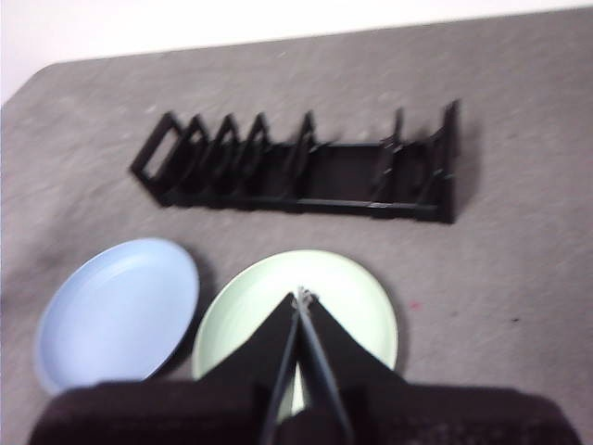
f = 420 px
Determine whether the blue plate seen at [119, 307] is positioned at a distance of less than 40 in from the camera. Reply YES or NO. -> YES
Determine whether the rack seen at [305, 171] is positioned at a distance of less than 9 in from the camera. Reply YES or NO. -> NO
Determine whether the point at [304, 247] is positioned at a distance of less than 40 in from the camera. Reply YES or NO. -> YES
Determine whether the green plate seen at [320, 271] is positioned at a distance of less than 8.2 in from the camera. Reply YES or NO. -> NO
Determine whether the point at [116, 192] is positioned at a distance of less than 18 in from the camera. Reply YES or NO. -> NO
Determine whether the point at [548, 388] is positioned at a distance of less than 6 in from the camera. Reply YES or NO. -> NO
